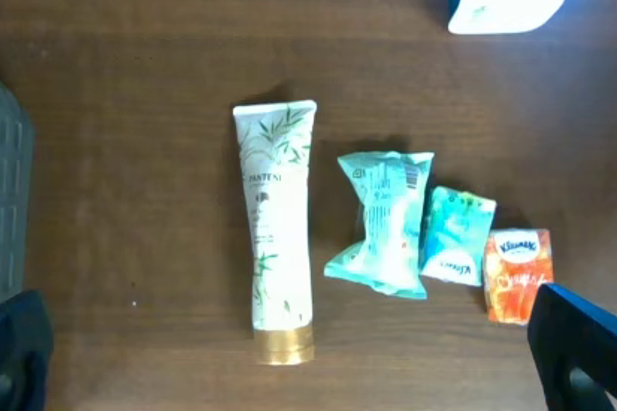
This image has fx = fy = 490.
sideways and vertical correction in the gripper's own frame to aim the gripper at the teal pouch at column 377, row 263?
right 0.066m / down 0.183m
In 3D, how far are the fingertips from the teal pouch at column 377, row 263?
roughly 0.302m
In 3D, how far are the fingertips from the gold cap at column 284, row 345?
roughly 0.309m
